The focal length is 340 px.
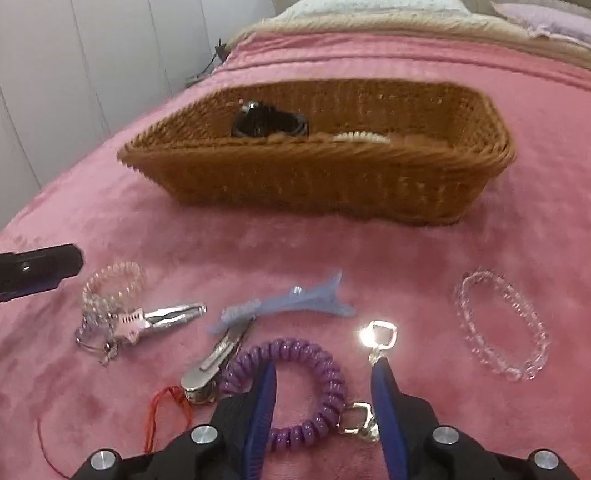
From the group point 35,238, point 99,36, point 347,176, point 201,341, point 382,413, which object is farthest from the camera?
point 99,36

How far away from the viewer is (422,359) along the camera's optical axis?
13.7 cm

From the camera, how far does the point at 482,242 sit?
191mm

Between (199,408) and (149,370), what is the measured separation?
0.04m

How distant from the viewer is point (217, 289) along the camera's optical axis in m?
0.20

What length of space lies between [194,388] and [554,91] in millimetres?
817

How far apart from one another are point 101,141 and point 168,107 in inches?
31.96

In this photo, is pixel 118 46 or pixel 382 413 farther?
pixel 118 46

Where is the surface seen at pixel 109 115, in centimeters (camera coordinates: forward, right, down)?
(124.8, -80.0, -55.7)

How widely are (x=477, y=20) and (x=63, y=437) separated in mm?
1285

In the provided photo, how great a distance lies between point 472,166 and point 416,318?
8.3 centimetres

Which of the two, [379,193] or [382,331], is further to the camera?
[379,193]

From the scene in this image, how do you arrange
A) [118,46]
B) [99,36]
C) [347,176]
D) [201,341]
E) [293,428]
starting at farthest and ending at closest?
[118,46], [99,36], [347,176], [201,341], [293,428]

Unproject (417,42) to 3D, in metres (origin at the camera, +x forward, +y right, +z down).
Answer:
(0.872, 0.347, -0.616)

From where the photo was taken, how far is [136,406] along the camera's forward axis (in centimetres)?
13.9

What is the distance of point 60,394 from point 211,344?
10.1 cm

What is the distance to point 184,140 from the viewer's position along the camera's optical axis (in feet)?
1.03

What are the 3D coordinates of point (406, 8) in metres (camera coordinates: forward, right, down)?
(0.903, 0.335, -0.783)

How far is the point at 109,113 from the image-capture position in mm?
1244

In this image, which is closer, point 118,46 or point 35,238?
point 35,238

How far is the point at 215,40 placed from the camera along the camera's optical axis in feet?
5.97

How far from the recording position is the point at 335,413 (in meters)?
0.12

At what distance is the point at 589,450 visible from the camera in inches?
3.19
